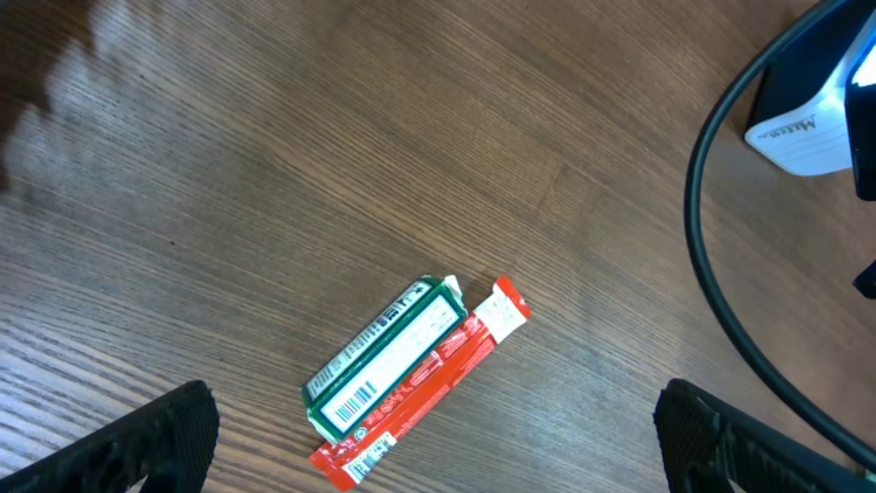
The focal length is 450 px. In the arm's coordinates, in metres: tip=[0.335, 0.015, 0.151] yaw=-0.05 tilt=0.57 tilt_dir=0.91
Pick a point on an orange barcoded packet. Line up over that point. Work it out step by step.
Orange barcoded packet: pixel (345, 460)
Spot straight below the gripper: (336, 307)
Error right in the picture ~ 0.005 m
Error up in the picture ~ -0.085 m
Picture right, in the arm's axes = (cos(yaw), sin(yaw)) = (cos(-0.05), sin(-0.05)) = (0.999, -0.050)
Picture up, in the arm's axes = (-sin(yaw), cos(yaw)) = (0.050, 0.999)
Move = error right * picture right + error up * picture up = 0.005 * (0.999, -0.050) + (-0.085) * (0.050, 0.999) = (0.001, -0.085) m
Target = tip + move = (0.335, 0.015) + (0.001, -0.085) = (0.336, -0.070) m
Length of the move = sqrt(0.001**2 + (-0.085)**2) = 0.085 m
Lined up before the move (within 0.02 m)? 0.085 >= 0.02, so no
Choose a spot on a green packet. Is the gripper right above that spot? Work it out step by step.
Green packet: pixel (351, 385)
Spot straight below the gripper: (336, 307)
Error right in the picture ~ 0.004 m
Error up in the picture ~ -0.035 m
Picture right, in the arm's axes = (cos(yaw), sin(yaw)) = (cos(-0.05), sin(-0.05)) = (0.999, -0.050)
Picture up, in the arm's axes = (-sin(yaw), cos(yaw)) = (0.050, 0.999)
Move = error right * picture right + error up * picture up = 0.004 * (0.999, -0.050) + (-0.035) * (0.050, 0.999) = (0.002, -0.035) m
Target = tip + move = (0.335, 0.015) + (0.002, -0.035) = (0.337, -0.020) m
Length of the move = sqrt(0.002**2 + (-0.035)**2) = 0.035 m
Lined up (within 0.02 m)? 0.035 >= 0.02, so no
